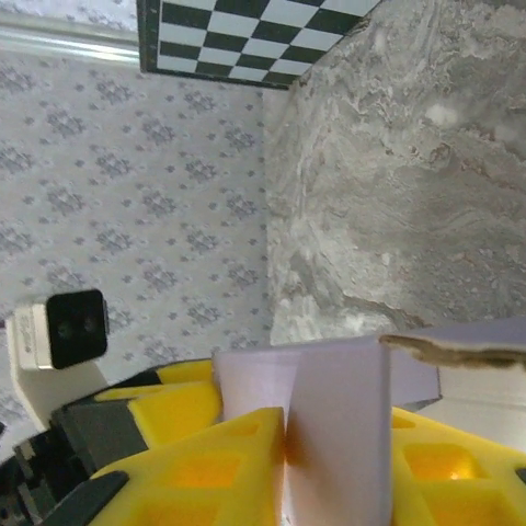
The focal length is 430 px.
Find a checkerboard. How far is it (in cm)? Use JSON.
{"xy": [262, 43], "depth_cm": 41.5}
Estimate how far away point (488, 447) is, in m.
0.07
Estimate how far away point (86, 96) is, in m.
0.64
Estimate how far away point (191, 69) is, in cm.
48.5
